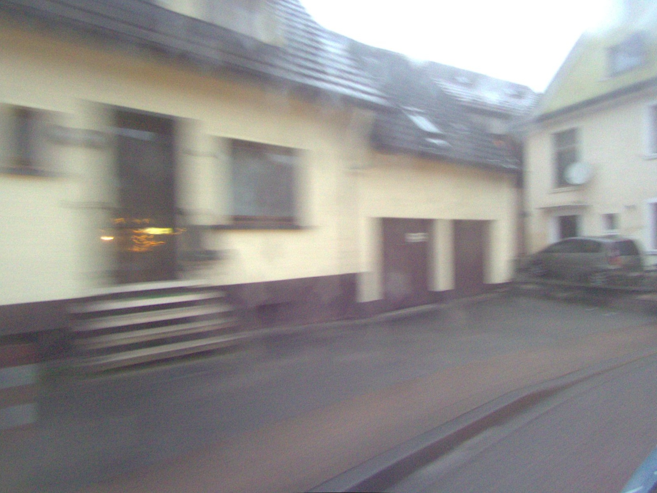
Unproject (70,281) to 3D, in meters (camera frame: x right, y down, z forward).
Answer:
(-3.12, 0.41, 5.08)

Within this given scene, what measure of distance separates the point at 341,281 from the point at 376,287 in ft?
3.12

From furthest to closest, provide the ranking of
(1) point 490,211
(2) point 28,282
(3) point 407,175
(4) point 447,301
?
(1) point 490,211, (4) point 447,301, (3) point 407,175, (2) point 28,282

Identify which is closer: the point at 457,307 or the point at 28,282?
the point at 28,282

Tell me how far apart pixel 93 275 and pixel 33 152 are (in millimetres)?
1648

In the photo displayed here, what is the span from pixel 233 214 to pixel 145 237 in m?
1.32

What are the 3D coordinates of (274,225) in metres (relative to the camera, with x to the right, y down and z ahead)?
(-0.87, -0.32, 6.73)

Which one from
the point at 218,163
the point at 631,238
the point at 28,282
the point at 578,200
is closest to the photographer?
the point at 28,282

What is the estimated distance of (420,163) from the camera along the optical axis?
9.11m

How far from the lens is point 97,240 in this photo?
17.0ft

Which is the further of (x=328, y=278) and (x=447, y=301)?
(x=447, y=301)

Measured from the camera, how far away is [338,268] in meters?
7.66

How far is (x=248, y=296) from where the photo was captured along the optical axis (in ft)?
21.4

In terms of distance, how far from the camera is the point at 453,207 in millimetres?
9897

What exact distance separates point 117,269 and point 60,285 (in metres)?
0.72

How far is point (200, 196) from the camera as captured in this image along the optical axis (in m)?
6.07

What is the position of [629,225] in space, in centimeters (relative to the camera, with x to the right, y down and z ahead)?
(1088, -71, 1430)

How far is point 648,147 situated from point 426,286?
34.4ft

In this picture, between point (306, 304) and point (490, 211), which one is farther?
point (490, 211)

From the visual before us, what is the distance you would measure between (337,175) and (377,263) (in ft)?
6.25

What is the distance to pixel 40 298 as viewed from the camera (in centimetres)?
491

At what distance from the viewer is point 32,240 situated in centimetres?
489

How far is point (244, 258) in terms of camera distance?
21.3 ft
